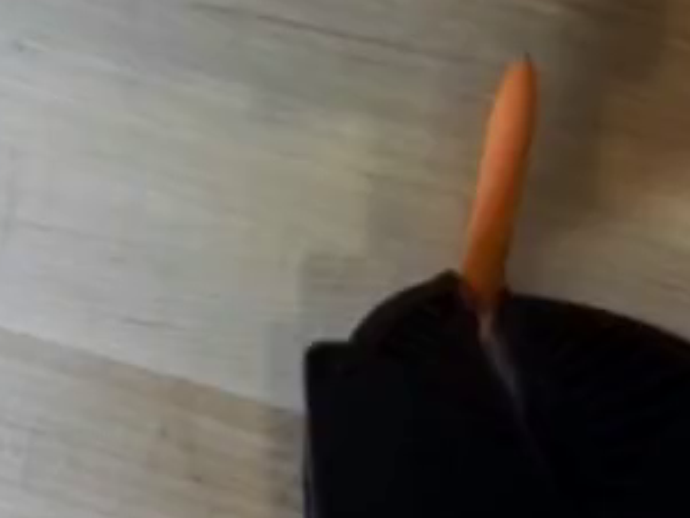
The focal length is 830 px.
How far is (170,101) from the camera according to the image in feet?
0.70

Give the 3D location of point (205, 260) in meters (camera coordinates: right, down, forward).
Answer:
(-0.037, 0.000, 0.220)

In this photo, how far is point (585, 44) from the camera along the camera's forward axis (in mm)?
222

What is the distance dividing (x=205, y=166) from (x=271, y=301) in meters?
0.04

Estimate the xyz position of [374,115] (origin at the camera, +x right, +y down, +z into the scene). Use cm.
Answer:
(0.8, -3.7, 22.0)

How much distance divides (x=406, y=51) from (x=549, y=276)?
0.07 m

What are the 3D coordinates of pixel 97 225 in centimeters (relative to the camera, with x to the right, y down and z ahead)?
(-6.5, -0.9, 21.6)

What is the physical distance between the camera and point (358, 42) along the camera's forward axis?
0.711 feet

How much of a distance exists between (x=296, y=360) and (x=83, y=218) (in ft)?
0.22

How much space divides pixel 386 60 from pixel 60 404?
0.412ft

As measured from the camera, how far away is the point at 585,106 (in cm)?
22.4

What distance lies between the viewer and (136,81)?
0.697ft

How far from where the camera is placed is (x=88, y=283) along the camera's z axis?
0.22 metres

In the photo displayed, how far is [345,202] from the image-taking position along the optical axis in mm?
222

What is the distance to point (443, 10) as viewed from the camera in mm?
218

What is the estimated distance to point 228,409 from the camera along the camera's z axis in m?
0.22

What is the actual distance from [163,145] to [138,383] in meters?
0.06

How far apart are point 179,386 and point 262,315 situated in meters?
0.03
